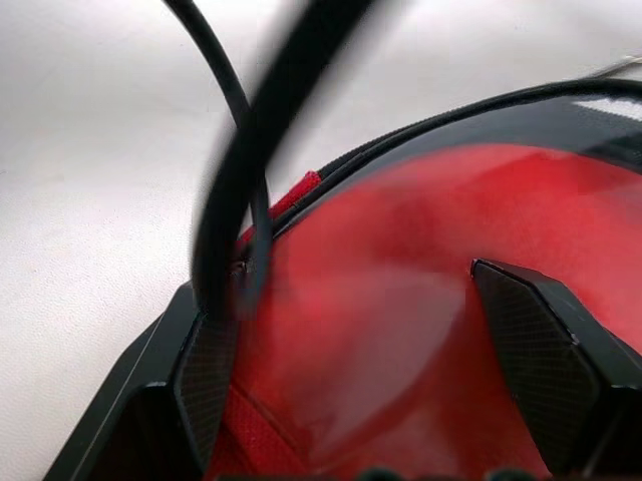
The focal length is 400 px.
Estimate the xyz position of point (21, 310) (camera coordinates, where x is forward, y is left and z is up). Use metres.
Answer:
(0.106, 0.080, -0.019)

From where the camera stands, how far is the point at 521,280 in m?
0.080

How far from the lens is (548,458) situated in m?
0.071

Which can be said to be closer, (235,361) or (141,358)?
(141,358)

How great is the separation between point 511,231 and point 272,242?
0.217 ft

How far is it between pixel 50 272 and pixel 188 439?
0.255 ft

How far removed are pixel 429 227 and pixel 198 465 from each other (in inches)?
3.12

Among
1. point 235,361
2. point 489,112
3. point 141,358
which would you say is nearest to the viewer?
point 141,358

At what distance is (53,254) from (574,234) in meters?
0.150

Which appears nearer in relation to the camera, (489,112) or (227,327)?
(227,327)

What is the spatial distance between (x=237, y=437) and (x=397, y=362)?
3.9 centimetres

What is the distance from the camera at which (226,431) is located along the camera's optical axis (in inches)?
3.15

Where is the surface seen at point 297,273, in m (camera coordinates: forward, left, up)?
(0.099, 0.005, -0.008)

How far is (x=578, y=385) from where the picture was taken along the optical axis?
6.4 centimetres

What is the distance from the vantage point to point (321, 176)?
11.6 cm

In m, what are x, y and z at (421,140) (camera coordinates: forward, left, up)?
(0.120, -0.032, 0.030)

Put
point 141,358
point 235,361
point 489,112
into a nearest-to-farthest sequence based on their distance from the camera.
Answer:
point 141,358 < point 235,361 < point 489,112

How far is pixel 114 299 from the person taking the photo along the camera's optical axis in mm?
108

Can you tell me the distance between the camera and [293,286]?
97 mm

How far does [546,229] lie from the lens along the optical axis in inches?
4.34

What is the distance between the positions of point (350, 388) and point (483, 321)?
0.037 m

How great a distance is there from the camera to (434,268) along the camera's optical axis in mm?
105

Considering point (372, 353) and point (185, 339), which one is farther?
point (372, 353)
